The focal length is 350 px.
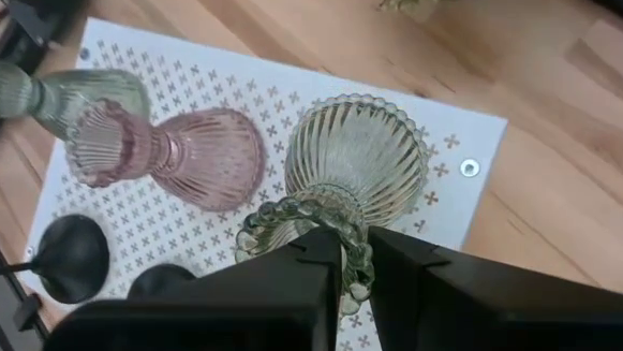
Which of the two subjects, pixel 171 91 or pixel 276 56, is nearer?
pixel 171 91

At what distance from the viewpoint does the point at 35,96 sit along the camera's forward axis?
0.21 metres

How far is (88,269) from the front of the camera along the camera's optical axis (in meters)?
0.26

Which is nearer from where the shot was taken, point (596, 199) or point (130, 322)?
point (130, 322)

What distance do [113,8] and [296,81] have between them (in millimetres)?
422

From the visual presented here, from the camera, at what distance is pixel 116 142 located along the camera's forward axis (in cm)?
14.8

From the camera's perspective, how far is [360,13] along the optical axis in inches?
14.26

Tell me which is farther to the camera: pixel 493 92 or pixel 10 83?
pixel 493 92

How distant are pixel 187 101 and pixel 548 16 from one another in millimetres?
311

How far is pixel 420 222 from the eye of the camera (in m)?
0.19

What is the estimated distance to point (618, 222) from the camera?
0.902ft

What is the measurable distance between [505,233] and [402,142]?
225 millimetres

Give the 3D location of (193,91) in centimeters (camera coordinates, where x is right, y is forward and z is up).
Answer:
(-8.1, 24.3, 5.8)

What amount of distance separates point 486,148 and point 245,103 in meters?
0.15

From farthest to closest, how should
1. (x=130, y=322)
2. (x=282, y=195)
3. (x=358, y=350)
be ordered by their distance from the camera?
(x=282, y=195)
(x=358, y=350)
(x=130, y=322)

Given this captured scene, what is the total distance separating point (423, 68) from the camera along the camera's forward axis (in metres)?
0.34

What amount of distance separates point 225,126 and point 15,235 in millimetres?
548

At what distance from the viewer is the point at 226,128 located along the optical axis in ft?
0.65

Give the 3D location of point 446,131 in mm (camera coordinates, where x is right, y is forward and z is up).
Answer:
(72, 184, 23)

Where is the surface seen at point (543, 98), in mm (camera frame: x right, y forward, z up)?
(202, 297, 67)

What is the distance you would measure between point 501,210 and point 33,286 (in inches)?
16.09

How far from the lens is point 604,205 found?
0.28 meters

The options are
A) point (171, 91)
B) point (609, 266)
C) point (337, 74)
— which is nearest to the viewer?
point (171, 91)
